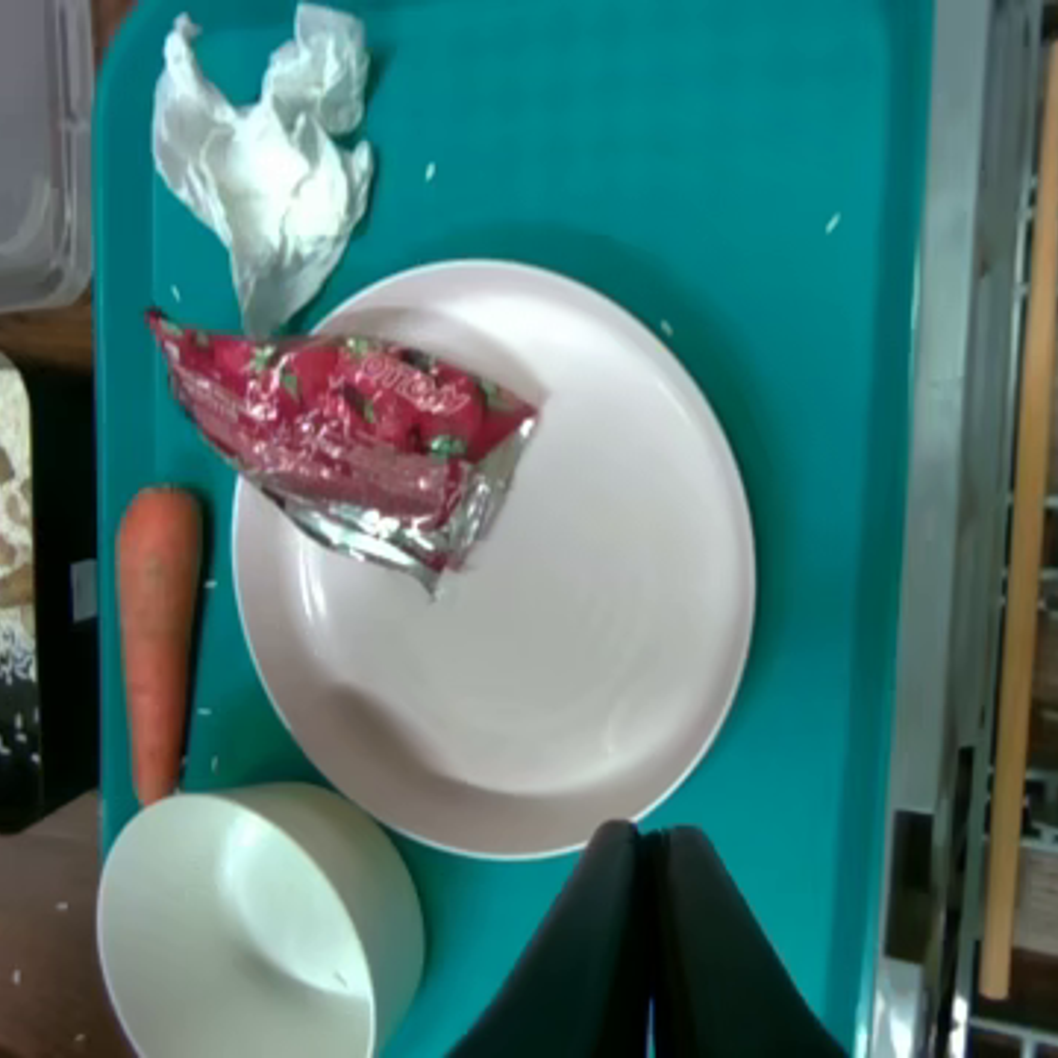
Of the two upright gridlines in a rule-of-thirds overlay, which one, left or right, is closer to the white tissue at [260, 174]? Format: JSON Answer: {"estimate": "left"}
After a quarter turn clockwise of the image, which of the white tissue or the red shiny wrapper lies closer to the right edge? Format: JSON Answer: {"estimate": "the white tissue"}
If a person looks straight into the lens, is the orange carrot on their left side relative to the red shiny wrapper? Format: JSON Answer: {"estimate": "no"}
In a horizontally mirrored copy of this shot, the red shiny wrapper sits on which side of the orange carrot, right or left? Format: JSON Answer: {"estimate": "left"}
If you convert top-origin pixel y to y-up coordinates using y' = height - y, which has the smaller y', the white tissue or the red shiny wrapper? Format: JSON Answer: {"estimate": "the red shiny wrapper"}
With col = int(2 * x / width), which index would the white tissue get, column 0 or column 1? Format: JSON Answer: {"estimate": "column 0"}
